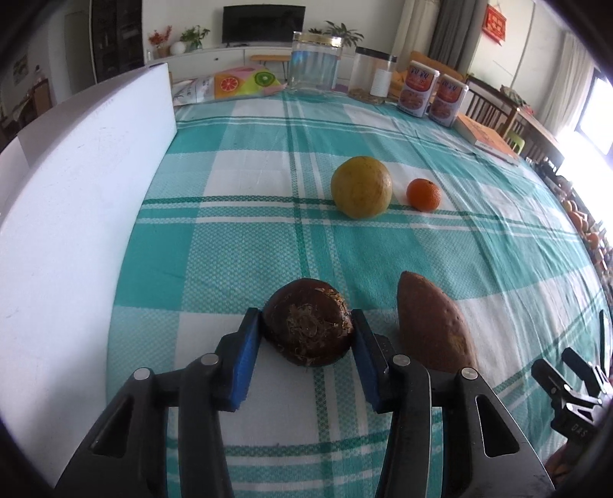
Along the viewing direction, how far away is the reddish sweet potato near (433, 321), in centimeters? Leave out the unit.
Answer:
10.7
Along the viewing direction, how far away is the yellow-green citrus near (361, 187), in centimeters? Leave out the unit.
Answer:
15.8
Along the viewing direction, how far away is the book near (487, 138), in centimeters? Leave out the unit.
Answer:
38.7
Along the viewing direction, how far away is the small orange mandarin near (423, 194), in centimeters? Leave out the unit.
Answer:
19.3
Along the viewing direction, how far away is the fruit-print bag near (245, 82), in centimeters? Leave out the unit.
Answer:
30.9
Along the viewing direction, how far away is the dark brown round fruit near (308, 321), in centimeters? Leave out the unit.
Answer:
10.2
